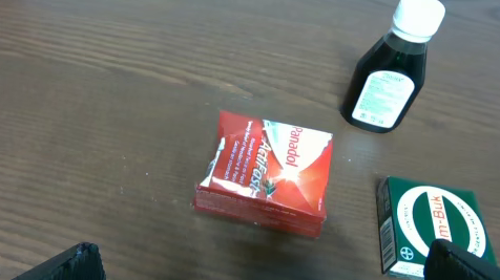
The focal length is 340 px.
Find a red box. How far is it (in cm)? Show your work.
Position in the image: (264, 185)
Edge pixels: (212, 160), (326, 186)
Apparent size = sqrt((326 - 212)**2 + (186 - 160)**2) = 117 px
Physical size ~ 7.6 cm
Depth = focal length * physical size / apparent size = 340 * 7.6 / 117 = 22.1 cm
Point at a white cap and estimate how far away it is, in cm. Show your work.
Position in the image: (419, 12)
Edge pixels: (397, 7), (437, 28)
Apparent size = sqrt((437 - 397)**2 + (28 - 7)**2) = 45 px
Physical size ~ 3.0 cm
Depth = focal length * physical size / apparent size = 340 * 3.0 / 45 = 22.7 cm
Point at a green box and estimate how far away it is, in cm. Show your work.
Position in the image: (426, 212)
Edge pixels: (380, 230), (482, 223)
Apparent size = sqrt((482 - 380)**2 + (230 - 223)**2) = 102 px
Physical size ~ 6.4 cm
Depth = focal length * physical size / apparent size = 340 * 6.4 / 102 = 21.3 cm
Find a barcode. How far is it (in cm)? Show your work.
Position in the image: (387, 227)
Edge pixels: (385, 221), (389, 265)
Apparent size = sqrt((389 - 385)**2 + (265 - 221)**2) = 44 px
Physical size ~ 2.8 cm
Depth = focal length * physical size / apparent size = 340 * 2.8 / 44 = 21.6 cm
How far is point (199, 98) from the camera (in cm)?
30.6
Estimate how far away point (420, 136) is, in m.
0.300
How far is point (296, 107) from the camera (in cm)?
30.9
